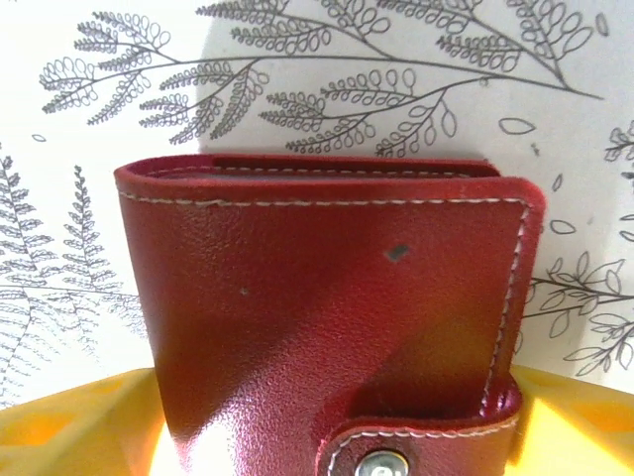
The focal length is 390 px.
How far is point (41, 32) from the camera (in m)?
0.078
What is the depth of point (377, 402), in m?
0.071
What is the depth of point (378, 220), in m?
0.061
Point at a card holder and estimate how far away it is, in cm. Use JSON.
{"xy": [333, 299], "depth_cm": 6.5}
